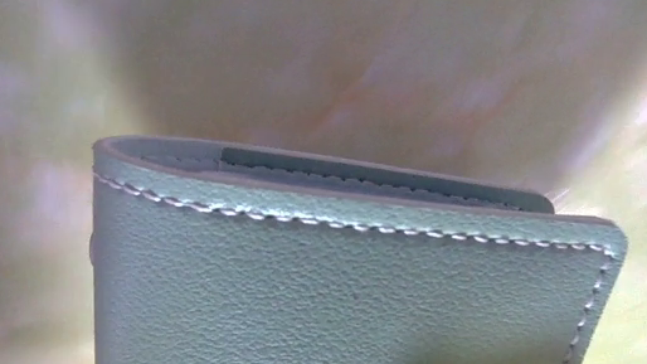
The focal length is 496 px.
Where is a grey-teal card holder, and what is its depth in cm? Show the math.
Position in the image: (336, 361)
Endpoints: (96, 343), (588, 343)
Apparent size = 588 - 96 = 492 px
Actual size ~ 6.5 cm
Depth = focal length * actual size / apparent size = 496 * 6.5 / 492 = 6.6 cm
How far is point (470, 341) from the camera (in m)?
0.061
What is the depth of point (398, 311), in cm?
5.9
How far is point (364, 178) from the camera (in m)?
0.071
